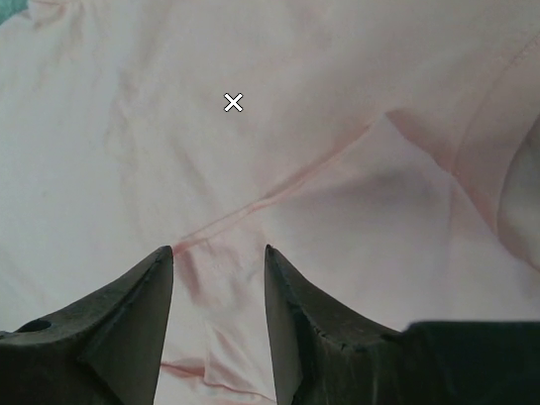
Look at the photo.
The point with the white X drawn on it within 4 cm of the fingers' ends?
No

